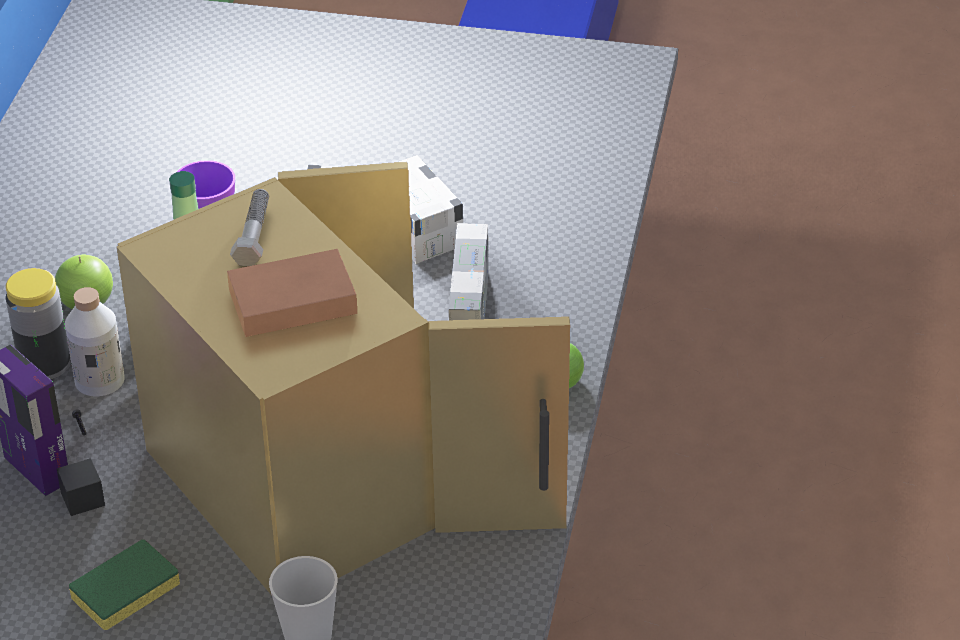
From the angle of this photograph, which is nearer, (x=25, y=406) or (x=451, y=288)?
(x=25, y=406)

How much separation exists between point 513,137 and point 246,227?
0.778 m

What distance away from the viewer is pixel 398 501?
2661 mm

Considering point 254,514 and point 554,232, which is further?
point 554,232

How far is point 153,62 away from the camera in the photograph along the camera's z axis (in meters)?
3.452

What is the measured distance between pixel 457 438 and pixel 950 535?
1.271m

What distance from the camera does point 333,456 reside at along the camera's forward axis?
254.7 cm

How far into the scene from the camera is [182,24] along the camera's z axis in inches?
138.86

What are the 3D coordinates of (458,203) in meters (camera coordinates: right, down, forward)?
(-0.028, -0.154, 3.074)

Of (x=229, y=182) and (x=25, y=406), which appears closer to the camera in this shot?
(x=25, y=406)

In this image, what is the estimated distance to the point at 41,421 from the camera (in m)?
2.706

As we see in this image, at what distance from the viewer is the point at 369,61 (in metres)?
3.448

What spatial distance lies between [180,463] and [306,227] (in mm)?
331

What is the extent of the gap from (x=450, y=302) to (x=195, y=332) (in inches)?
18.88

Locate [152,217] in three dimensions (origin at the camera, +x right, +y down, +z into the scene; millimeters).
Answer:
(-448, -140, 3175)

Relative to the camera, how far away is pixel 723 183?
14.092ft

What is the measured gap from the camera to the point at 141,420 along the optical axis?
9.427 feet
